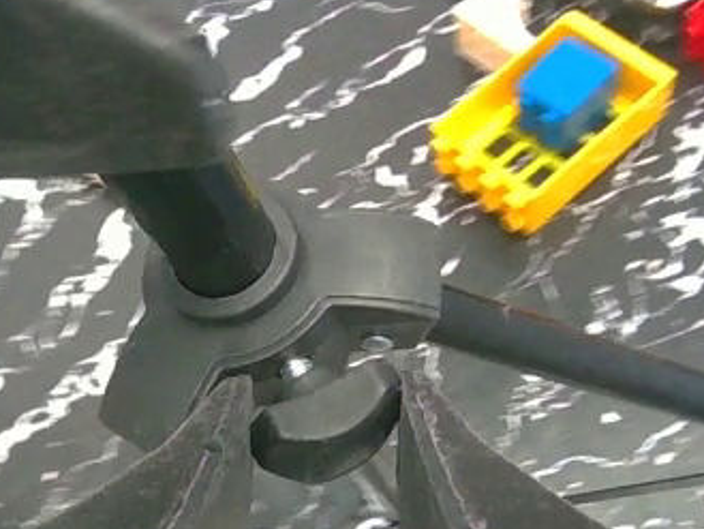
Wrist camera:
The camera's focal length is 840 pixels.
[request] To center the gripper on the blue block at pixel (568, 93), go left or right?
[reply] Right.
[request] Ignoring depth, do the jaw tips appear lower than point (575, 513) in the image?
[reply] No.
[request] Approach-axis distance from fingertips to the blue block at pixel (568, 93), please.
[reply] Roughly 0.248 meters.
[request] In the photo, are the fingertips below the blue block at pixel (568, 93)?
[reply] Yes.
